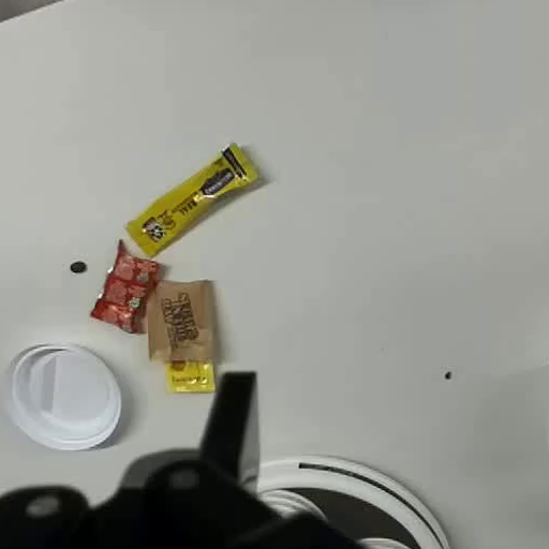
> After rotating this photo by 360 degrees, is the long yellow sauce package to the right or left of the white lid?
right
> Looking from the camera, should the label 'the white lid is on the left of the long yellow sauce package' be rejected?
no
